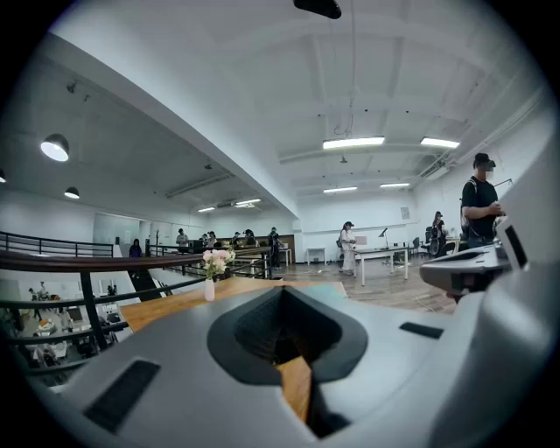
Is point column 290, row 222 set back farther from the camera than point column 231, row 136? True or false?
=> true
Could you estimate how far point column 307, row 249 is from the camera?
=> about 5.19 m
How far is point column 204, row 225 from where the picture was taken?
=> about 5.22 m
Which has more distance from the camera: point column 189, row 118 or point column 194, row 212?
=> point column 194, row 212
What is the Euclidean distance between point column 313, row 149 and point column 290, row 222?
=> about 3.09 m
How far does point column 313, row 149 lie from the point of view of this shot?
=> about 3.04 m
Can you measure point column 231, row 136 to point column 204, row 225?
=> about 4.77 m
